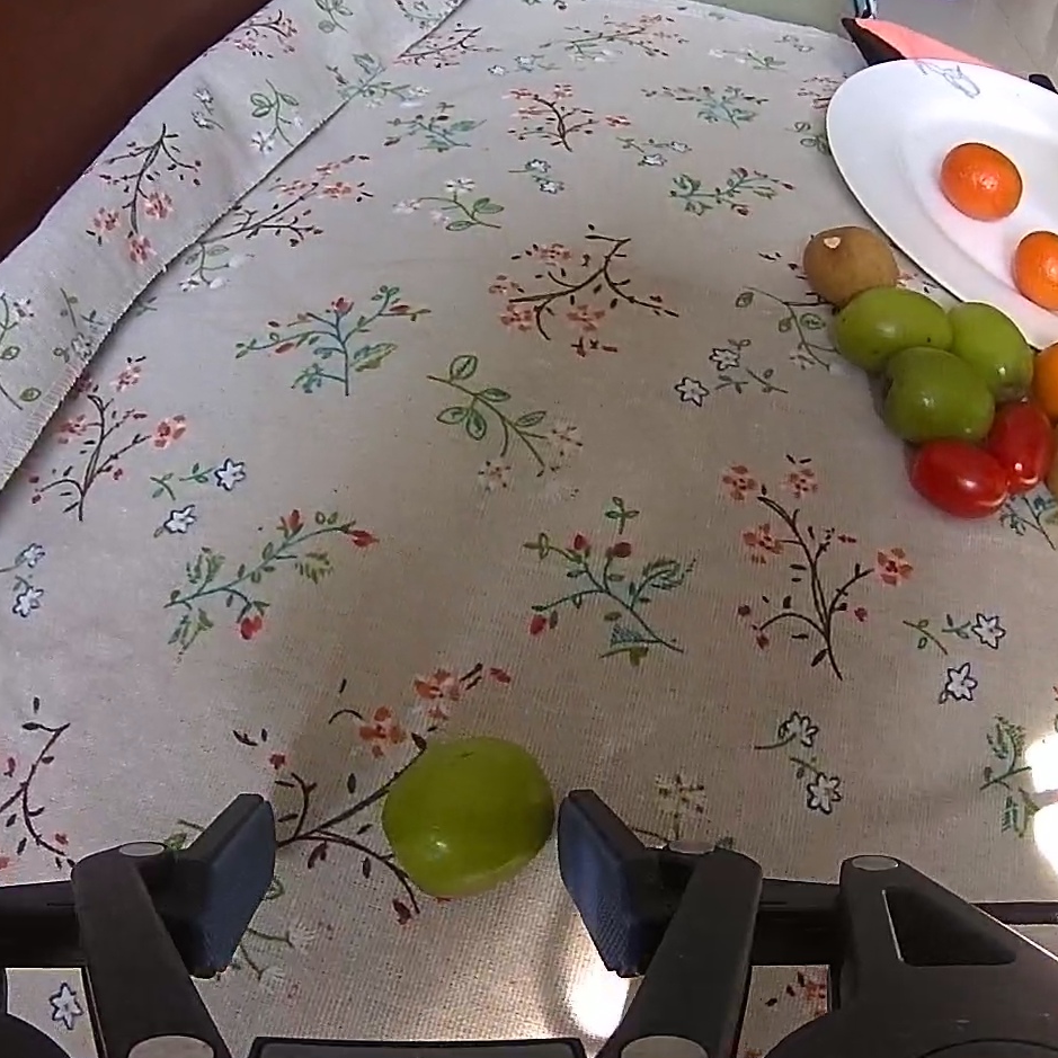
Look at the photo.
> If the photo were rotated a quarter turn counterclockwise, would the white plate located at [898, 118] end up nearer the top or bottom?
top
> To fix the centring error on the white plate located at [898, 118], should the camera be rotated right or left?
right
